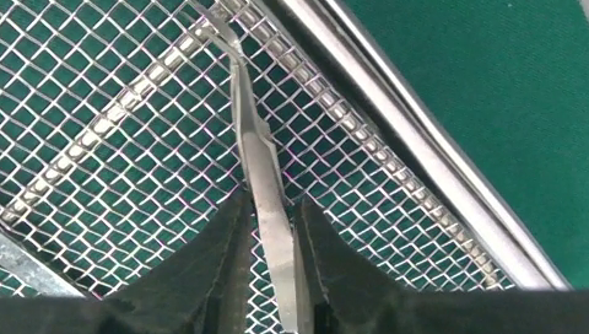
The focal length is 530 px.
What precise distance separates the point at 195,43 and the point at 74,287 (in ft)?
0.281

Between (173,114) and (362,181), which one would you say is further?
(362,181)

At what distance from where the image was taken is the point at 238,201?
136 millimetres

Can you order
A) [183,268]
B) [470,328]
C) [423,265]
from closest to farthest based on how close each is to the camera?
[470,328]
[183,268]
[423,265]

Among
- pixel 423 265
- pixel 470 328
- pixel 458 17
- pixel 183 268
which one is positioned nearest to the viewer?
pixel 470 328

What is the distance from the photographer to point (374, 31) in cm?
13.1

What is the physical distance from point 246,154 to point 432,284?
3.54 inches

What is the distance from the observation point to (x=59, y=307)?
0.034m

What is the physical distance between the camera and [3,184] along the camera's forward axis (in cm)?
13.6

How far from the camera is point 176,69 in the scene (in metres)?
0.127

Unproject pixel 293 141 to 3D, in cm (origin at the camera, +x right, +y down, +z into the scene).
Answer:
(0.0, -0.7, 14.4)

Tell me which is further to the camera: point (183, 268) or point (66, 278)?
point (66, 278)

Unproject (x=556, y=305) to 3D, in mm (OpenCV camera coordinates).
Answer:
(17, 9, 35)

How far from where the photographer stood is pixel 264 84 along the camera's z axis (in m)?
0.133

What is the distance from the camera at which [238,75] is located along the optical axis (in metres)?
0.127

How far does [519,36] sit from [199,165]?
9.1 cm

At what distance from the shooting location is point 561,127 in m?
0.158

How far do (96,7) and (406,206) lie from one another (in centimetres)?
10.4

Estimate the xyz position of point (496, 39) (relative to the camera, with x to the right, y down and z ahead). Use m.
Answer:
(0.052, -0.033, 0.138)

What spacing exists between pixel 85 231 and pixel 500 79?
123 millimetres

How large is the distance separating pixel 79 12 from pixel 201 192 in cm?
5.7

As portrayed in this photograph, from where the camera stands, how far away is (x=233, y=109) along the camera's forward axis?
133 millimetres
